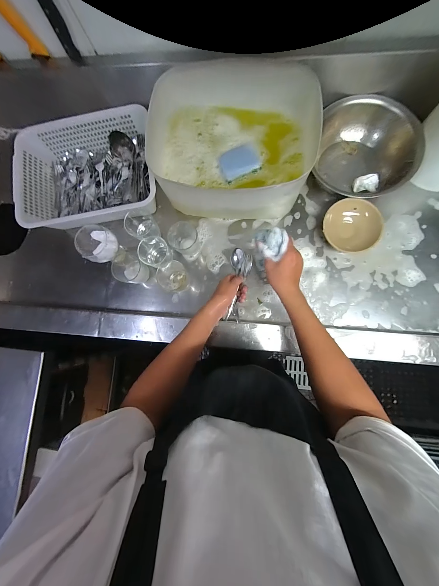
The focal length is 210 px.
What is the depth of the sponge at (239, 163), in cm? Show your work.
Edges: (219, 171), (259, 153)
Physical span ≈ 11.1 cm
Span in the image = √((259 - 219)² + (171 - 153)²) = 44 px
Distance = focal length · physical span / span in the image = 210 · 11.1 / 44 = 53.0 cm
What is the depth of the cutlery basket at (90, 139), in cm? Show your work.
Edges: (12, 175), (153, 176)
Physical span ≈ 39.9 cm
Span in the image = √((153 - 12)² + (176 - 175)²) = 141 px
Distance = focal length · physical span / span in the image = 210 · 39.9 / 141 = 59.4 cm
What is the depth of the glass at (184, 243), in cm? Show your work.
Edges: (188, 221), (188, 261)
Physical span ≈ 11.1 cm
Span in the image = 261 - 221 = 40 px
Distance = focal length · physical span / span in the image = 210 · 11.1 / 40 = 58.3 cm
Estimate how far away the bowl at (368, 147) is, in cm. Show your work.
Edges: (319, 147), (425, 147)
Physical span ≈ 27.5 cm
Span in the image = 425 - 319 = 106 px
Distance = focal length · physical span / span in the image = 210 · 27.5 / 106 = 54.5 cm
